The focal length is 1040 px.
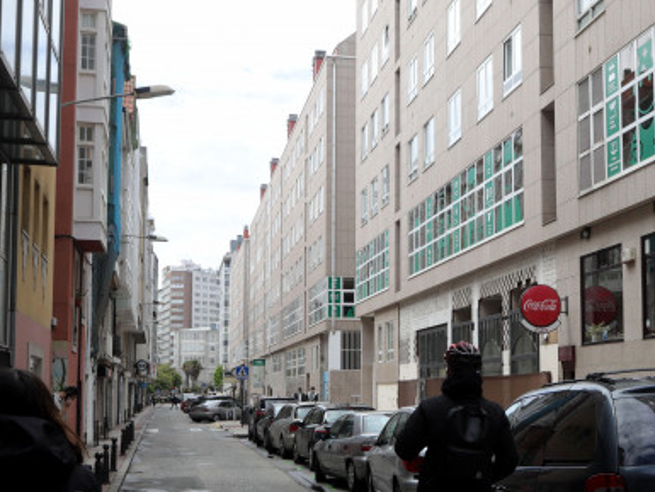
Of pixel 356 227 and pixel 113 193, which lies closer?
pixel 113 193

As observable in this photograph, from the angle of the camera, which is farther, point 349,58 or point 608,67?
point 349,58

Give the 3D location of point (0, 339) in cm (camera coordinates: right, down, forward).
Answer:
(-453, 133, 1550)

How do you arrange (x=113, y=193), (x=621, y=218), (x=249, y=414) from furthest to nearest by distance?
(x=249, y=414)
(x=113, y=193)
(x=621, y=218)

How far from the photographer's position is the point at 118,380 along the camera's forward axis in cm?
5864

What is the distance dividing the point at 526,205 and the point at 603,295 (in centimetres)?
469

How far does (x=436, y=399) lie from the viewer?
5.85 m

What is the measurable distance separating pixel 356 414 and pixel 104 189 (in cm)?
1398

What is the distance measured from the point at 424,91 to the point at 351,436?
67.1 ft

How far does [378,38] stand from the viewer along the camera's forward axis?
44.9 meters

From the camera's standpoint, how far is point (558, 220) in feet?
76.0

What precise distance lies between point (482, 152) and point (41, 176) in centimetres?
1259

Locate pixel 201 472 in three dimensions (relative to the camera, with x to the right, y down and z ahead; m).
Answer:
(-2.68, 4.94, 23.21)

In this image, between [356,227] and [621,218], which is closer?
[621,218]

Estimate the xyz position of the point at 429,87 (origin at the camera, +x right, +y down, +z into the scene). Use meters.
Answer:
(3.53, -5.41, 35.66)

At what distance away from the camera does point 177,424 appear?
201ft

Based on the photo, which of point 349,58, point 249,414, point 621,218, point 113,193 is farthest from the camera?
point 349,58

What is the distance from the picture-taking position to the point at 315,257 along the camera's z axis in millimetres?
62441

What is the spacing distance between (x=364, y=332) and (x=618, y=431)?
44914mm

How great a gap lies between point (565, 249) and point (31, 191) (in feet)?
37.1

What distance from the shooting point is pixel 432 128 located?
35.2 meters

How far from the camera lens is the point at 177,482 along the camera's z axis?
2063 cm

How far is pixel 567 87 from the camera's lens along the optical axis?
902 inches
